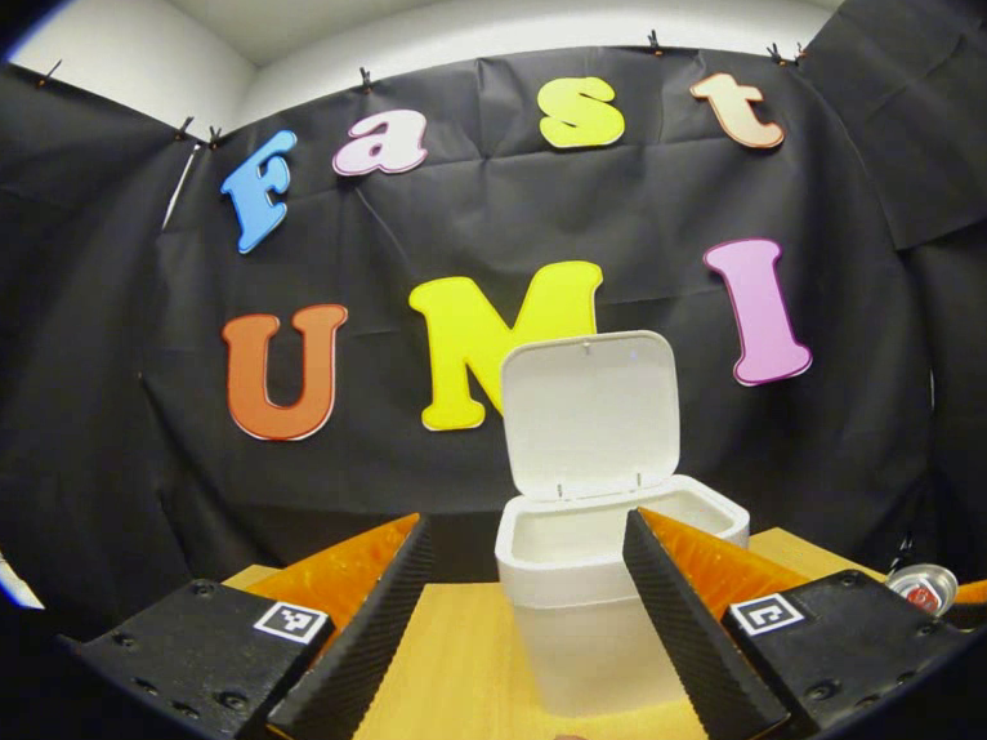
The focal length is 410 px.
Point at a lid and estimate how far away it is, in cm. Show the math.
Pixel: (589, 386)
Edge pixels: (506, 426), (677, 405)
Size in pixels = √((677 - 506)² + (426 - 405)²) = 172 px
True size ≈ 18.2 cm
Depth = focal length × true size / size in pixels = 410 × 18.2 / 172 = 43.4 cm
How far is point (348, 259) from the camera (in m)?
0.721
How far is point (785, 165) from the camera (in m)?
0.695
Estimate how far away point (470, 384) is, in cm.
67.7
